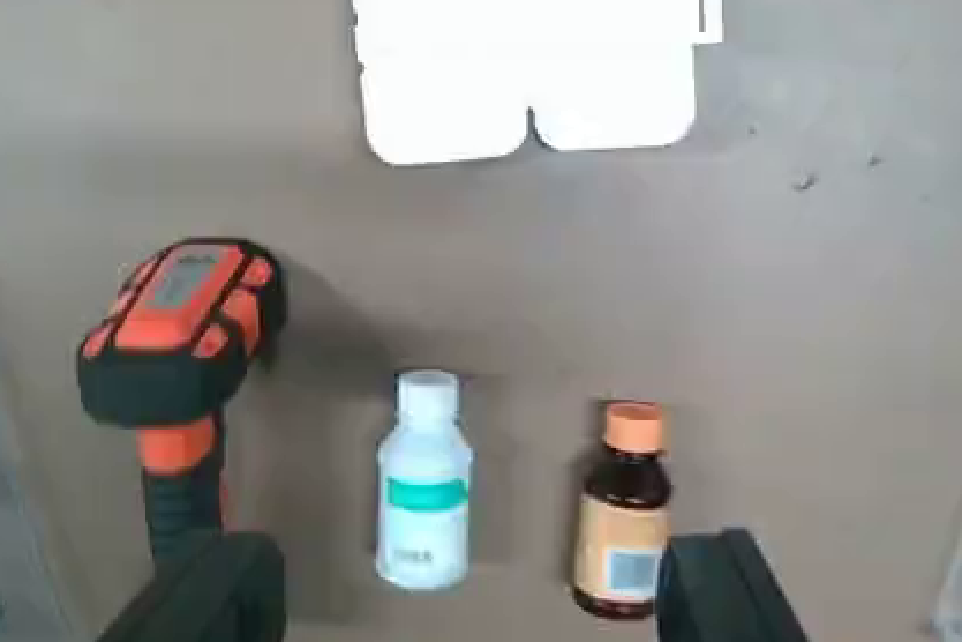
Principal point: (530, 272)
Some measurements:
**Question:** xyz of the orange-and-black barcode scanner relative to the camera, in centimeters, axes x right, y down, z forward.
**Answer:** (-14.3, 1.6, 38.1)

